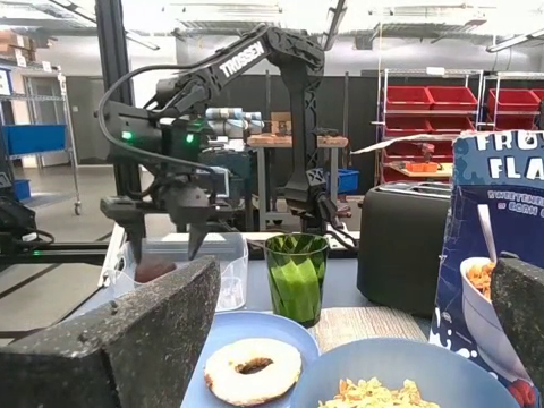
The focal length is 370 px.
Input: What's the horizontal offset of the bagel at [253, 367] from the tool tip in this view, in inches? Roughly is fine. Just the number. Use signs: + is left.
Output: 3
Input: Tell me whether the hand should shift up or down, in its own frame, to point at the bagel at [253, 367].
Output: down
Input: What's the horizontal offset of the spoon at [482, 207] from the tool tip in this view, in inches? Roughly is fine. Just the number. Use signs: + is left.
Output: -5
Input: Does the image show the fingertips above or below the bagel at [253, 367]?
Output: above
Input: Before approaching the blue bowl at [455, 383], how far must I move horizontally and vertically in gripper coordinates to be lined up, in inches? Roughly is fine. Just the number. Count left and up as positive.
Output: [-4, -8]
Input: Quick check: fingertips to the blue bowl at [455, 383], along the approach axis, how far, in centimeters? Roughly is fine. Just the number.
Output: 16
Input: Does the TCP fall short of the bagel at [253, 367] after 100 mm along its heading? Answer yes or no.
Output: yes
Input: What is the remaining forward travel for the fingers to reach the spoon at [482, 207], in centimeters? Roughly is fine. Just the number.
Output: 21
